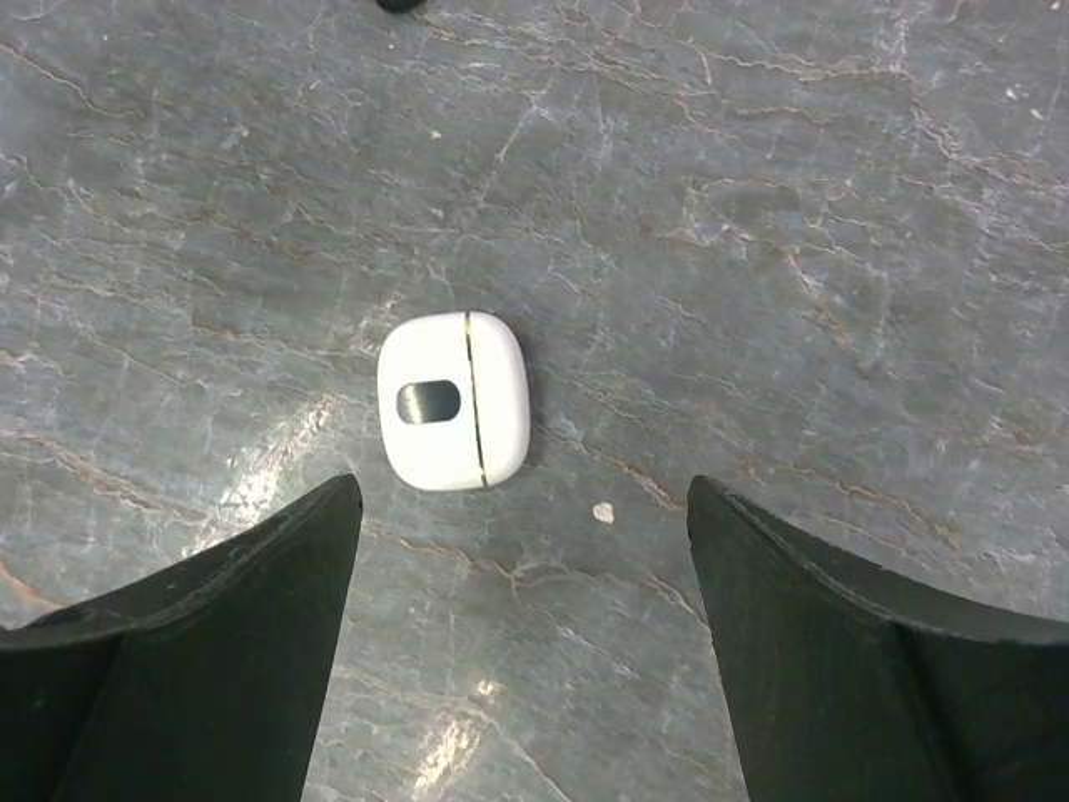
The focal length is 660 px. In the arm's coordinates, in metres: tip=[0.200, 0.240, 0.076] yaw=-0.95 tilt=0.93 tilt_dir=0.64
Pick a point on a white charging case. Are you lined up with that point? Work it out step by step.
White charging case: pixel (455, 405)
Spot straight below the gripper: (528, 480)
Gap right in the image ≈ -0.020 m
Gap up in the image ≈ 0.023 m
Image right, in the arm's axes = (cos(yaw), sin(yaw)) = (cos(-0.95), sin(-0.95)) = (0.582, -0.813)
Image up, in the arm's axes = (-sin(yaw), cos(yaw)) = (0.813, 0.582)
Move = gap right * image right + gap up * image up = -0.020 * (0.582, -0.813) + 0.023 * (0.813, 0.582) = (0.007, 0.030) m
New position = tip + move = (0.200, 0.240) + (0.007, 0.030) = (0.207, 0.270) m
Length of the move = sqrt(0.007^2 + 0.030^2) = 0.031 m
Lined up (within 0.02 m)? 0.031 >= 0.02, so no
